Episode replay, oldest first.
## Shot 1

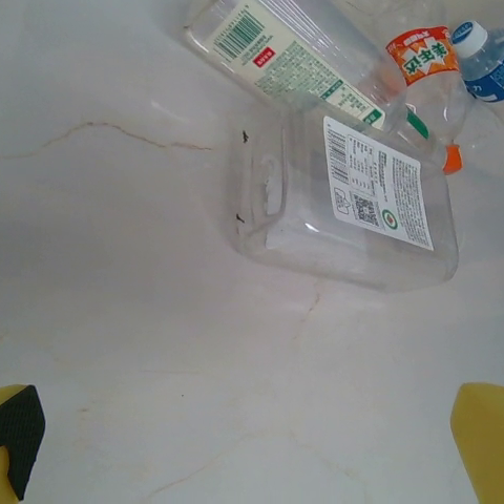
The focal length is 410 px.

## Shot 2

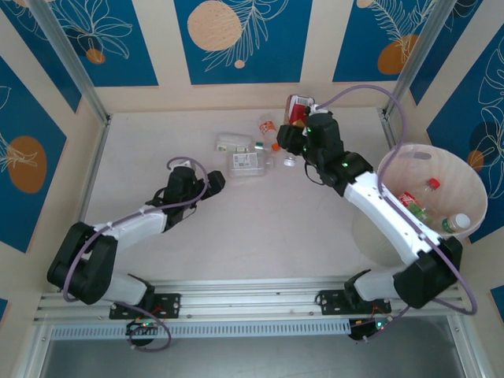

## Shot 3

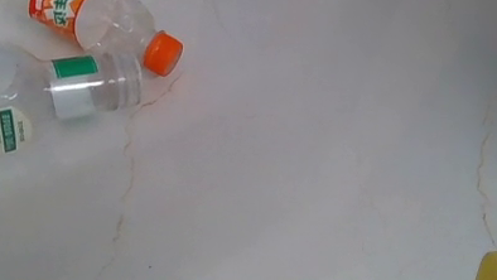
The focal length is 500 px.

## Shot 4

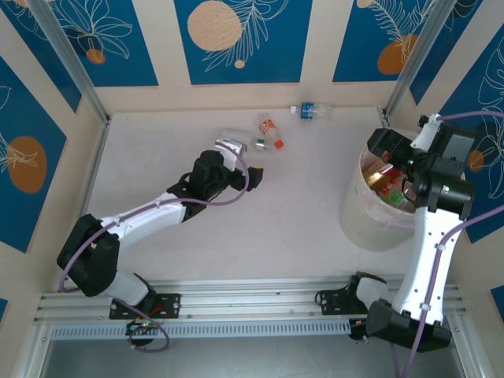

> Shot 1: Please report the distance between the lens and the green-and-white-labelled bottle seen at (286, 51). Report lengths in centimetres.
about 21.6cm
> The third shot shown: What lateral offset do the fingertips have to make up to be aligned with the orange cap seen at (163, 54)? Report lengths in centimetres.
4.3cm left
